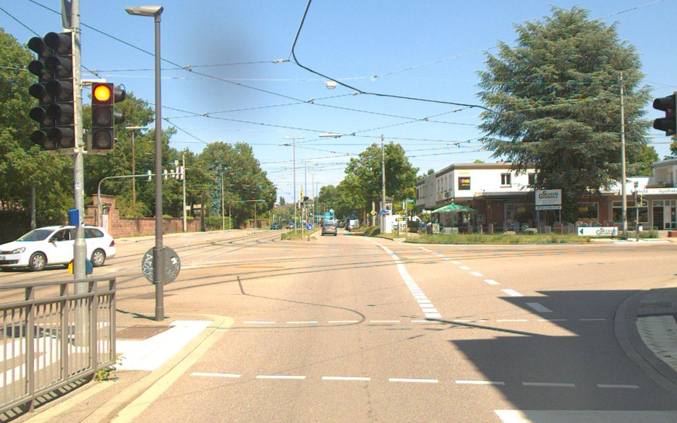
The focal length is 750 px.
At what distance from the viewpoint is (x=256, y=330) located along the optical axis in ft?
35.6

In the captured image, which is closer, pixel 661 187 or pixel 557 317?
pixel 557 317

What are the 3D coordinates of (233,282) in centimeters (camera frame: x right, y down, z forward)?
(-269, 174, 1929)

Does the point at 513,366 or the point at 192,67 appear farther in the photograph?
the point at 192,67

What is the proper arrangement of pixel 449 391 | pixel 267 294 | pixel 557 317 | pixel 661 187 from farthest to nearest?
pixel 661 187, pixel 267 294, pixel 557 317, pixel 449 391

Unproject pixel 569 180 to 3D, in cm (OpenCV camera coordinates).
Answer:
(1970, -253, 6345)

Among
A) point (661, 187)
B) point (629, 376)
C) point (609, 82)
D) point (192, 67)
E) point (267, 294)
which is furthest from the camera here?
point (661, 187)

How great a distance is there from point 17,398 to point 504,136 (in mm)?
66949

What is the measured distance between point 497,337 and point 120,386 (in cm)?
525

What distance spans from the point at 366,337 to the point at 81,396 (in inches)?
172

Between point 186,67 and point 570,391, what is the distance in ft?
51.4

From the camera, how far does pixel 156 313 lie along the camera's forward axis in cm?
1263

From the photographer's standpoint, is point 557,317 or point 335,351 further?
point 557,317

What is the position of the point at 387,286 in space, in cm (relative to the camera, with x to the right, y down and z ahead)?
(117, 171, 1791)

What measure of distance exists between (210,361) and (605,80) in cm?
5909

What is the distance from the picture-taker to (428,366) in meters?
8.11

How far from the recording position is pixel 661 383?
732 cm

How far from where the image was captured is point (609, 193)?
70186mm

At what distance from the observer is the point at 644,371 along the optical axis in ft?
25.6

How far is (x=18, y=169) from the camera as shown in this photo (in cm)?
4785

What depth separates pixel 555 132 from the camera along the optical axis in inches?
2265

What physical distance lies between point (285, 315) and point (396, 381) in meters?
5.18

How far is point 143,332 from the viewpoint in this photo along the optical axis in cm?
1065
